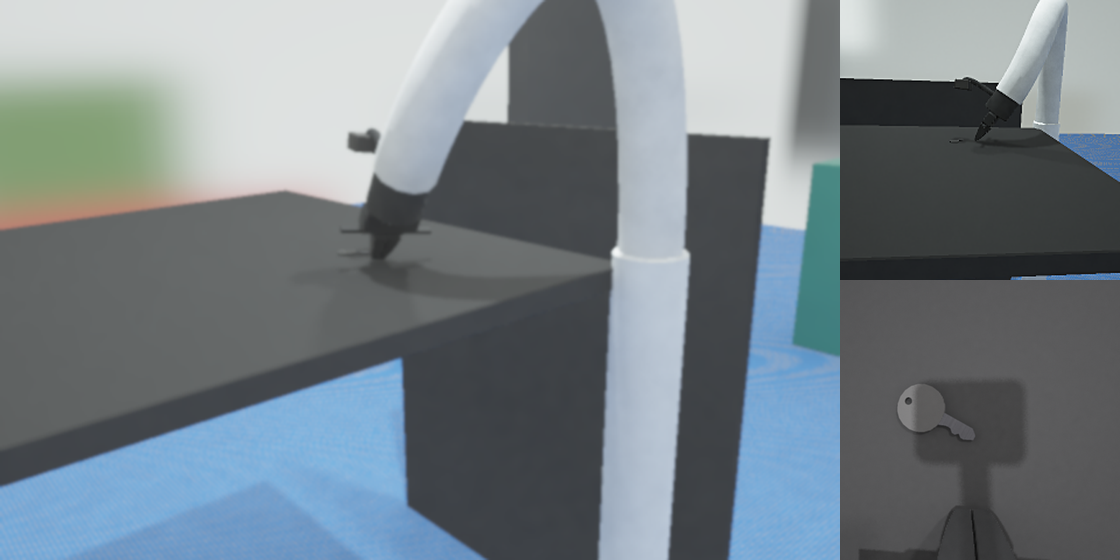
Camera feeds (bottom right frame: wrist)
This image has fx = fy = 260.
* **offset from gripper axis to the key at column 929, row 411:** Left by 0.02 m, then up by 0.04 m.
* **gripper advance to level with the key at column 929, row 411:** 0.03 m.
